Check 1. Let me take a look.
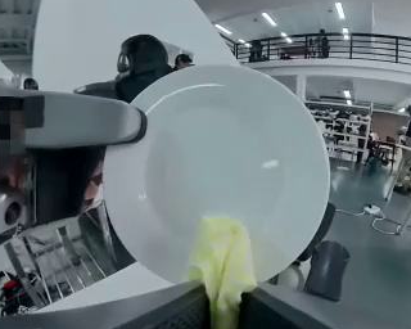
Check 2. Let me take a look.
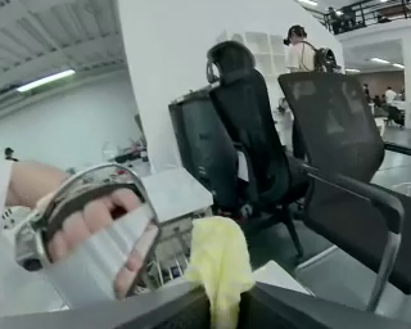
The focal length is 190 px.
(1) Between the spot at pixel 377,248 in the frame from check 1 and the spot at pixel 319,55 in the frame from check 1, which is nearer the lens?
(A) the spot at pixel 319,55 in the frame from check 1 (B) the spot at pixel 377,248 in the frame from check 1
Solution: B
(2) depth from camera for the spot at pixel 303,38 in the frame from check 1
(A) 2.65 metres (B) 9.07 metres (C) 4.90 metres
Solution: C
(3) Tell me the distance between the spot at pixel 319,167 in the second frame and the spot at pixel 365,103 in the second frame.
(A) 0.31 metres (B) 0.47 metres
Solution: B
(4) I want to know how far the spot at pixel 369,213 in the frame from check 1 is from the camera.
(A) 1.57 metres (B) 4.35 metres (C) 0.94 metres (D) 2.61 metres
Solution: A
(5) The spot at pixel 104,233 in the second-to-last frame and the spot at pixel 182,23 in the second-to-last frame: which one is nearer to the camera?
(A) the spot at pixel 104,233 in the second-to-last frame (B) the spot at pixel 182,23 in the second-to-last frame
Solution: A
